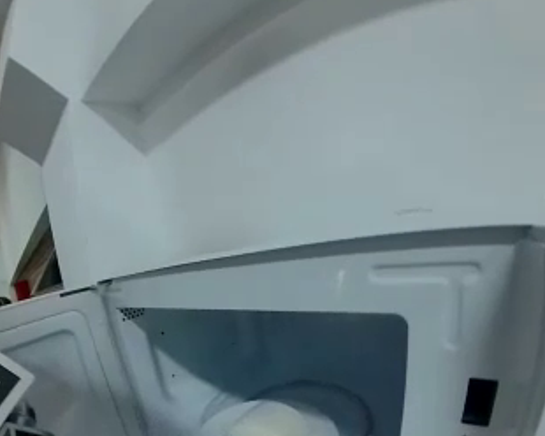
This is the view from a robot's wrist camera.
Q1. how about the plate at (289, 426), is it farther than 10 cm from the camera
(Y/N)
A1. Y

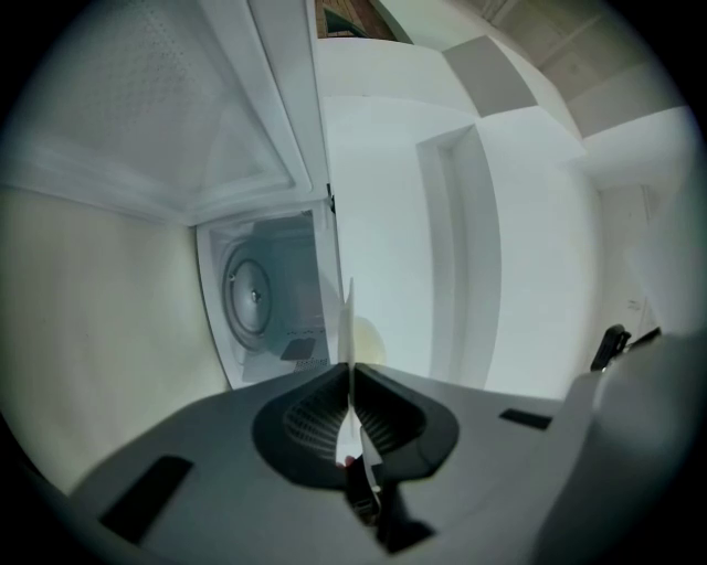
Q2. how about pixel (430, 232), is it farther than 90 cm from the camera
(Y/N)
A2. N

